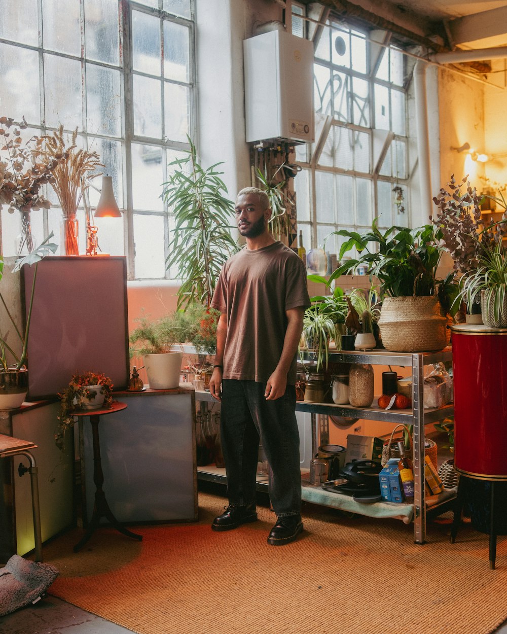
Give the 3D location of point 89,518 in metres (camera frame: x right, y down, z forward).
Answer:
(-0.88, 1.08, 3.54)

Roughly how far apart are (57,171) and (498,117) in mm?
6555

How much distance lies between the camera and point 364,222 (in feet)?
23.2

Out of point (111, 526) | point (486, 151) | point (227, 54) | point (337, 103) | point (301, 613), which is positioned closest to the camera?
point (301, 613)

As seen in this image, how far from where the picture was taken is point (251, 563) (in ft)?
9.91

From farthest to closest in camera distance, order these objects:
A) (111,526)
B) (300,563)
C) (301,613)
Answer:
(111,526) > (300,563) > (301,613)

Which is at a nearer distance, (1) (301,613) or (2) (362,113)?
(1) (301,613)

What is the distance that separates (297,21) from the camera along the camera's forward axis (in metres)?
6.12

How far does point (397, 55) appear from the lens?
24.4 ft

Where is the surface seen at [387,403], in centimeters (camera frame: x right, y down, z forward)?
(70, 45, 345)

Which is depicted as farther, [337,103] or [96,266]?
[337,103]

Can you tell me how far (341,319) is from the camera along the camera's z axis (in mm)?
3660

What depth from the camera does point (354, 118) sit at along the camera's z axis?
22.5 ft

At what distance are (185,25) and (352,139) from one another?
2316 millimetres

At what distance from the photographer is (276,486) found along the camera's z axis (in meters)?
3.35

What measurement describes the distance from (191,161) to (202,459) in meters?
2.22

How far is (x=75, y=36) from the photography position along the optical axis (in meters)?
4.48

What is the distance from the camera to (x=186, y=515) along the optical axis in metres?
3.61

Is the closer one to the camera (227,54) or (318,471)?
(318,471)

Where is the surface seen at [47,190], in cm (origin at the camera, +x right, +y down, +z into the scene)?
(-132, -81, 425)

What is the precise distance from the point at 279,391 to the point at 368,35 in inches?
200

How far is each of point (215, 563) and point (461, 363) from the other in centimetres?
145

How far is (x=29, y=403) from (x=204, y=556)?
1.13m
